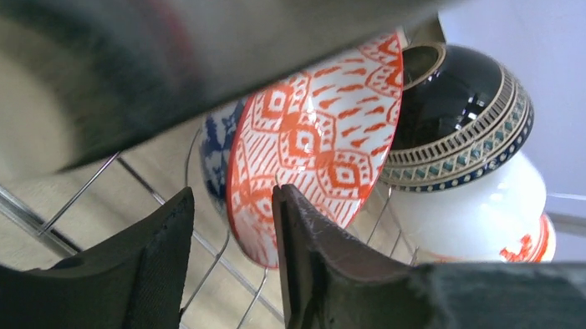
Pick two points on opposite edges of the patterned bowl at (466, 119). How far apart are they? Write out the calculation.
Actual size ≈ 8.7 cm
Edge pixels: (450, 187), (474, 51)
Size in the image = √((474 - 450)² + (187 - 51)²) = 138 px
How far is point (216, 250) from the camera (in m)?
0.24
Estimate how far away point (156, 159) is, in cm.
20.7
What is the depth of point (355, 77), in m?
0.18
